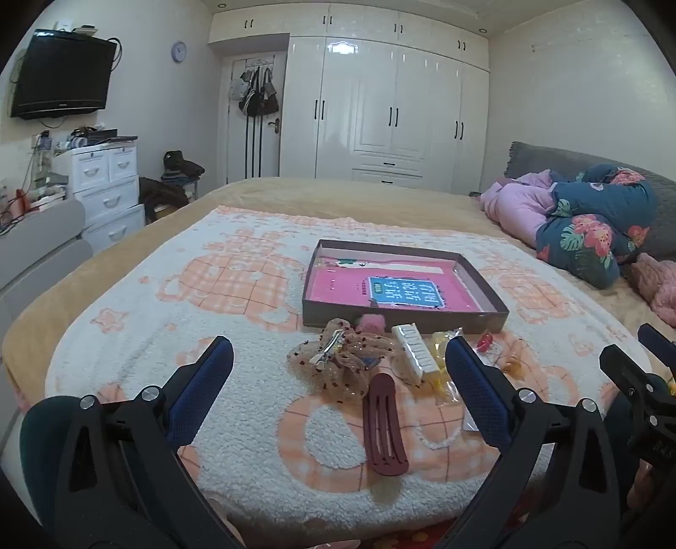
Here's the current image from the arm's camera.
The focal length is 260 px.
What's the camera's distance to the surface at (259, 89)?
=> The depth is 259.3 cm.
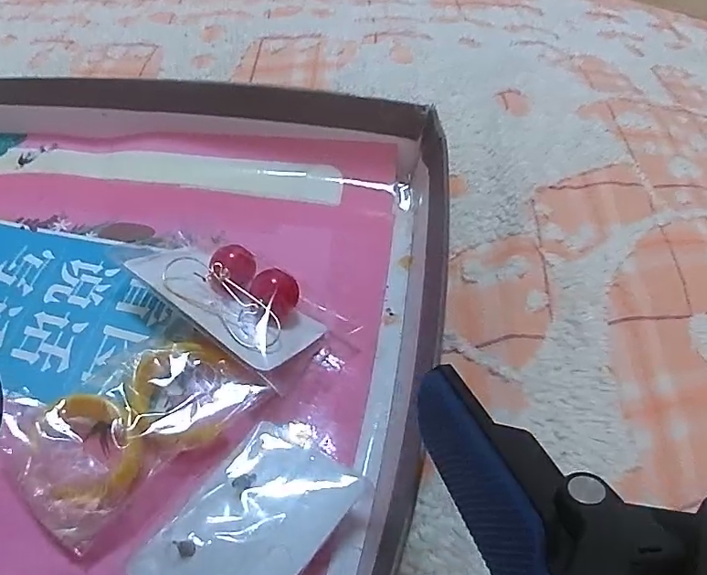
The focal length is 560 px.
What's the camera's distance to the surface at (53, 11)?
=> The depth is 39.1 cm.
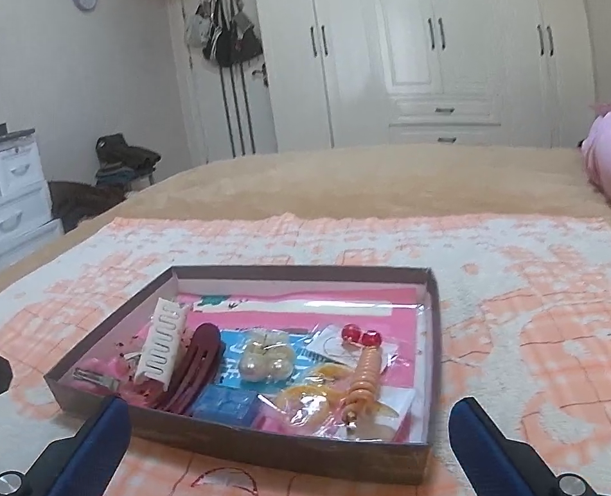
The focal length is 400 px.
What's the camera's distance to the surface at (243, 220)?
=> The depth is 74.1 cm.
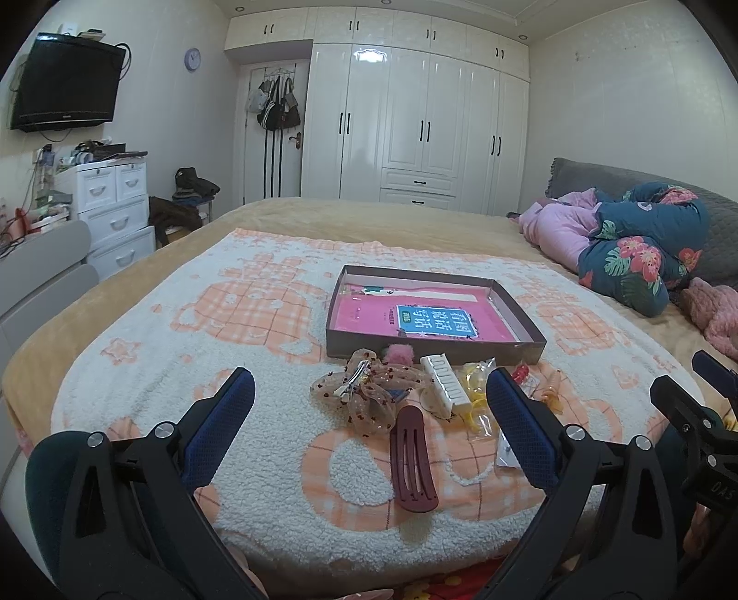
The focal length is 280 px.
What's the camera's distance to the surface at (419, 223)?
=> The depth is 123.4 cm.
